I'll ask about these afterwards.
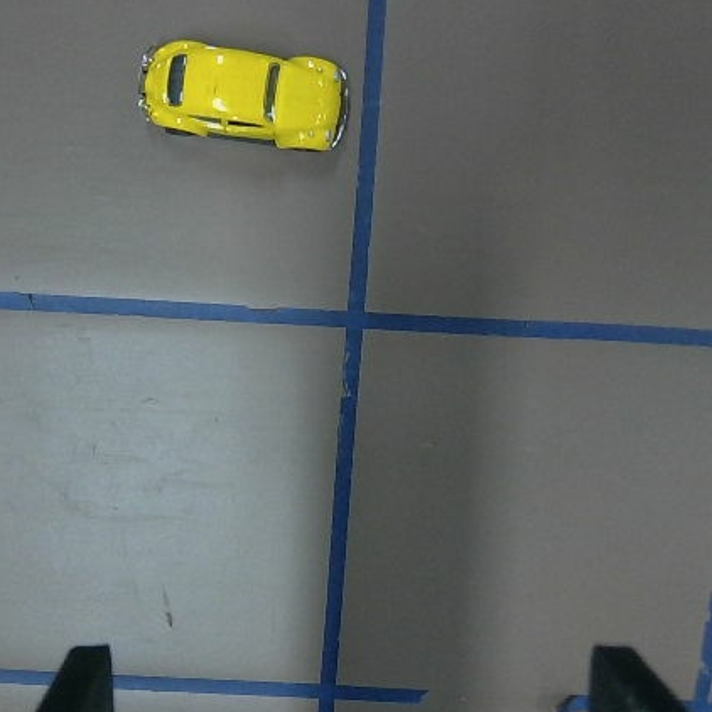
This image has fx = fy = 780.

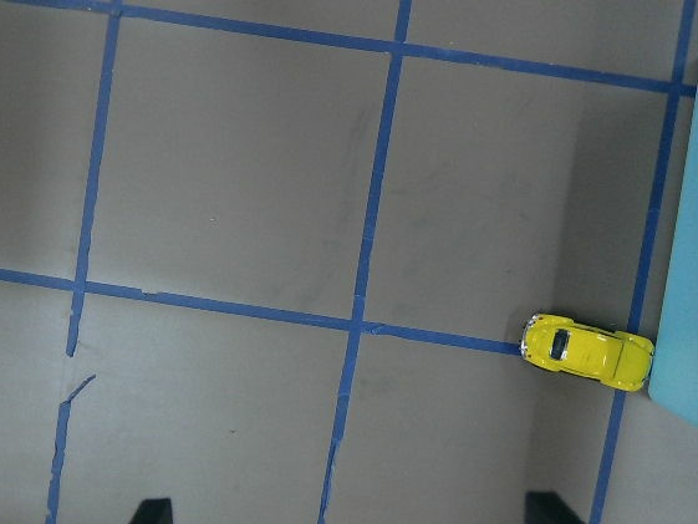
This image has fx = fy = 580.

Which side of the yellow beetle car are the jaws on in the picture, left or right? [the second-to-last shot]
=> right
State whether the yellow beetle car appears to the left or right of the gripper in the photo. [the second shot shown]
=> right
